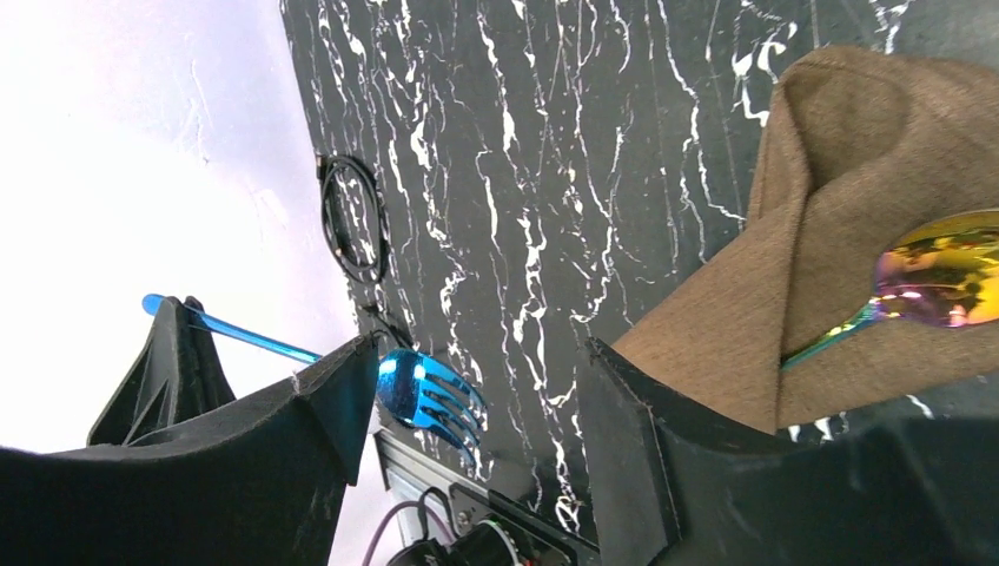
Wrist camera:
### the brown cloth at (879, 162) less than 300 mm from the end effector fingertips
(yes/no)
Yes

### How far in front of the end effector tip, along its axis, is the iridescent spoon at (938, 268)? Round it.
4 cm ahead.

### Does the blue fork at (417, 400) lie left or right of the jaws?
It's left for the blue fork at (417, 400).

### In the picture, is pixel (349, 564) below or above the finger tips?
In the picture, pixel (349, 564) is below the finger tips.

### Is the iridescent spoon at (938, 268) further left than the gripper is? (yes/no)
No

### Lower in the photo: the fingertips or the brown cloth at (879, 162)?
The fingertips are lower in the photo.

